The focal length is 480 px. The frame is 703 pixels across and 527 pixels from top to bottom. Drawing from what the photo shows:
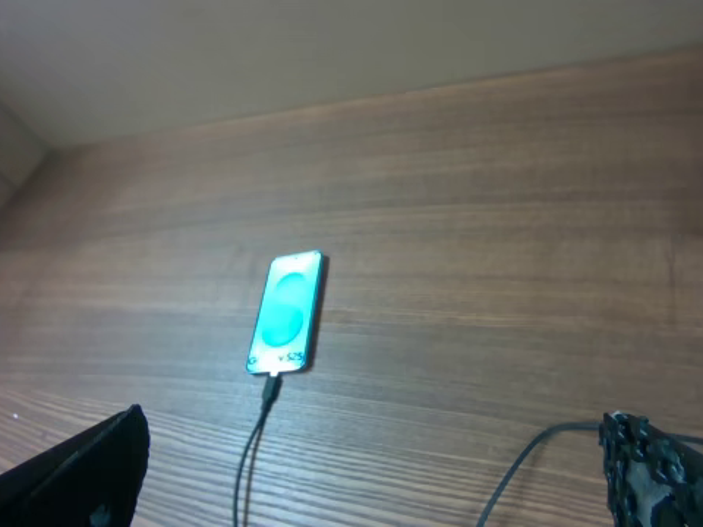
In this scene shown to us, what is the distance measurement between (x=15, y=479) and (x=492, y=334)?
1.308 ft

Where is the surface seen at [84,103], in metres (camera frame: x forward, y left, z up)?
(0.891, 0.488, 0.294)

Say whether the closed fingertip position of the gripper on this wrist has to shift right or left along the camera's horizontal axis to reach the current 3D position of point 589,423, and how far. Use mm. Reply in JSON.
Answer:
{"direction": "right", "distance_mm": 177}

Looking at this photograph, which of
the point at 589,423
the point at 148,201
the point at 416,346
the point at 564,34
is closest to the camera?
the point at 589,423

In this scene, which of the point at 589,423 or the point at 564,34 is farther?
the point at 564,34

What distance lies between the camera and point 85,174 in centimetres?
90.1

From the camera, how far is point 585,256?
0.435 meters

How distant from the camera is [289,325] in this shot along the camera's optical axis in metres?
0.504

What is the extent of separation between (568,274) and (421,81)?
1.252 feet

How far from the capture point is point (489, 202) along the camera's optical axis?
51.5cm

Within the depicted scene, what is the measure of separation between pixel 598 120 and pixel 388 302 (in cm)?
32.1

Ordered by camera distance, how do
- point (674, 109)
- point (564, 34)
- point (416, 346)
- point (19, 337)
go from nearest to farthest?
point (416, 346)
point (674, 109)
point (564, 34)
point (19, 337)

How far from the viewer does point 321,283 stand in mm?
534

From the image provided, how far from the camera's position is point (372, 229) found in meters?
0.555

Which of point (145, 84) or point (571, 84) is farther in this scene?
point (145, 84)

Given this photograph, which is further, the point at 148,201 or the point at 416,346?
the point at 148,201

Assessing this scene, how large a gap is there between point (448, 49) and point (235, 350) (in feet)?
1.542

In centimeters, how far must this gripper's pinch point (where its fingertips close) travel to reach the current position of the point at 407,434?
32.7

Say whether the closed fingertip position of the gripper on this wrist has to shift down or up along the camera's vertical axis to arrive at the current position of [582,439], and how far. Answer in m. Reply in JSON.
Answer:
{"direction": "down", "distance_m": 0.098}

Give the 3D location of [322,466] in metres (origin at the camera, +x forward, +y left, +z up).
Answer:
(0.411, 0.024, -0.175)

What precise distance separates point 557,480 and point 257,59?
66.6 centimetres

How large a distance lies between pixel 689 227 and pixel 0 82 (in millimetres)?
1109

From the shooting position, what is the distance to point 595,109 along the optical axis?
0.539m

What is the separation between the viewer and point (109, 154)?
0.921 meters

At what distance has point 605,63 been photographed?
0.577m

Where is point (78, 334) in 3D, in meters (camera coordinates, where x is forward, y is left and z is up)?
(0.637, 0.355, -0.093)

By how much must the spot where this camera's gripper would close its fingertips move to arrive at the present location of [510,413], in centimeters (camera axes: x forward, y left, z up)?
(28.3, -12.4, -8.7)
